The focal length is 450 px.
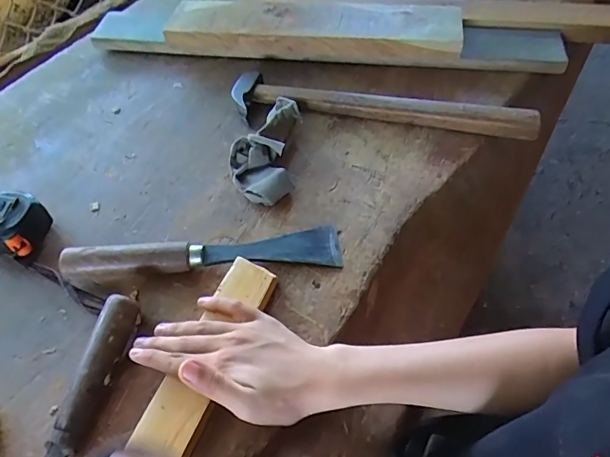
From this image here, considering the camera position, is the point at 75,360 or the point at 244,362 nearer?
the point at 244,362

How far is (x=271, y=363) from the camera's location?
0.341 metres

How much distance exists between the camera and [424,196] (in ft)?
1.561

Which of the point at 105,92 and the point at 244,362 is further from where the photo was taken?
the point at 105,92

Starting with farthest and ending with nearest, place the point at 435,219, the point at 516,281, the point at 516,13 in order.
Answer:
the point at 516,281 > the point at 516,13 > the point at 435,219

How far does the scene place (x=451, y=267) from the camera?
530mm

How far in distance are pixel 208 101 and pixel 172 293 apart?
0.905 ft

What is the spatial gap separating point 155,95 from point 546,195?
3.875 feet

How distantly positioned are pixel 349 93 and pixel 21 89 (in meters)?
0.439

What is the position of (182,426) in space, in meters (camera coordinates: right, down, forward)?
(-0.093, 0.150, 0.343)

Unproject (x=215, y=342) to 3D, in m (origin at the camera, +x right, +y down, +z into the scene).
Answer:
(-0.071, 0.090, 0.356)

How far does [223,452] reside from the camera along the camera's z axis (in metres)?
0.346

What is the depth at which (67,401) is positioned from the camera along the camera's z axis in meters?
0.346

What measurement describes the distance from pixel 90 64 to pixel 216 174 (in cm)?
28.1

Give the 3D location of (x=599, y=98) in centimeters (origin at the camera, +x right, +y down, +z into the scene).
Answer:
(93.8, -41.4, 143.9)

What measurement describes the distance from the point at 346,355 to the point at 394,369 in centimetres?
3.8

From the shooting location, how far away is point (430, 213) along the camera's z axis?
0.487 metres

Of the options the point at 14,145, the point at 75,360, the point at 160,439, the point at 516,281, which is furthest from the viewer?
the point at 516,281

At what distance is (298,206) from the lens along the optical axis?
0.478 metres

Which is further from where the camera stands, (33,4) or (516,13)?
(33,4)

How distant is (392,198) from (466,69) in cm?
24.6

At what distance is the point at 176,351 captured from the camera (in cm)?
36.0

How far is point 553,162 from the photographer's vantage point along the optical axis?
139.2 centimetres
